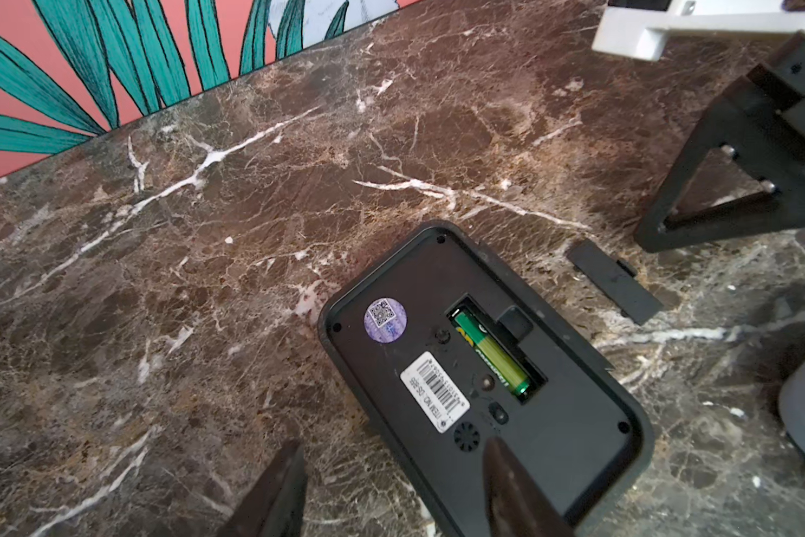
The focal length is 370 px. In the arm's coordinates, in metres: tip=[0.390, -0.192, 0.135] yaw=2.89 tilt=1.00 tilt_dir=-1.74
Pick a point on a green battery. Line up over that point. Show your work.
Green battery: pixel (491, 355)
Spot straight below the gripper: (413, 465)
Offset right in the image ≈ 0.041 m
Offset up in the image ≈ 0.047 m
Image right, in the arm's axes = (cos(yaw), sin(yaw)) = (cos(2.89), sin(2.89)) = (-0.969, 0.249)
Image up, in the arm's axes = (-sin(yaw), cos(yaw)) = (-0.249, -0.969)
Move = offset right × image right + offset up × image up = 0.041 × (-0.969, 0.249) + 0.047 × (-0.249, -0.969) = (-0.051, -0.035) m
Goal = tip + move = (0.390, -0.192) + (-0.051, -0.035) = (0.339, -0.227) m
Length of the move = √((-0.051)² + (-0.035)²) = 0.062 m
Lined up before the move (within 0.02 m)? 0.062 ≥ 0.02, so no
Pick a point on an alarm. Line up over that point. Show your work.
Alarm: pixel (571, 441)
Spot straight below the gripper: (413, 465)
Offset right in the image ≈ 0.070 m
Offset up in the image ≈ 0.008 m
Image right, in the arm's axes = (cos(yaw), sin(yaw)) = (cos(2.89), sin(2.89)) = (-0.969, 0.249)
Image up, in the arm's axes = (-sin(yaw), cos(yaw)) = (-0.249, -0.969)
Move = offset right × image right + offset up × image up = 0.070 × (-0.969, 0.249) + 0.008 × (-0.249, -0.969) = (-0.070, 0.010) m
Goal = tip + move = (0.390, -0.192) + (-0.070, 0.010) = (0.320, -0.182) m
Length of the move = √((-0.070)² + 0.010²) = 0.071 m
Lined up before the move (within 0.02 m)? 0.071 ≥ 0.02, so no
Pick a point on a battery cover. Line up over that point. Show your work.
Battery cover: pixel (614, 280)
Spot straight below the gripper: (413, 465)
Offset right in the image ≈ 0.125 m
Offset up in the image ≈ 0.093 m
Image right, in the arm's axes = (cos(yaw), sin(yaw)) = (cos(2.89), sin(2.89)) = (-0.969, 0.249)
Image up, in the arm's axes = (-sin(yaw), cos(yaw)) = (-0.249, -0.969)
Move = offset right × image right + offset up × image up = 0.125 × (-0.969, 0.249) + 0.093 × (-0.249, -0.969) = (-0.144, -0.059) m
Goal = tip + move = (0.390, -0.192) + (-0.144, -0.059) = (0.246, -0.251) m
Length of the move = √((-0.144)² + (-0.059)²) = 0.156 m
Lined up before the move (within 0.02 m)? 0.156 ≥ 0.02, so no
